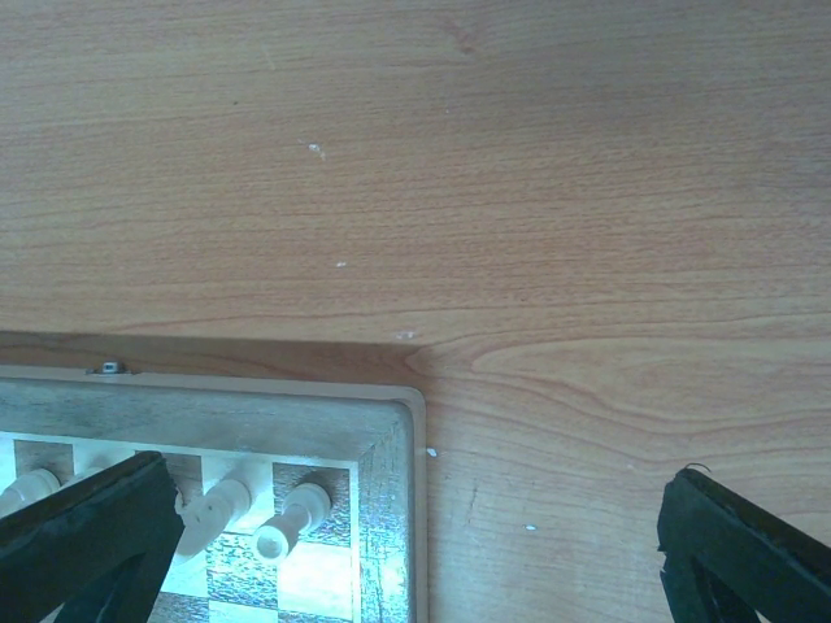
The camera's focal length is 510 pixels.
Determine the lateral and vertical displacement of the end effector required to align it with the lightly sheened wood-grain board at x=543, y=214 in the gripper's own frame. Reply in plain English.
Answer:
To center the lightly sheened wood-grain board at x=543, y=214 on the tool axis, the gripper moves 43 millimeters right and 23 millimeters up.
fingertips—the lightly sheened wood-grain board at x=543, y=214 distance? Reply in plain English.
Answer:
The lightly sheened wood-grain board at x=543, y=214 is located 122 millimeters from the end effector's fingertips.
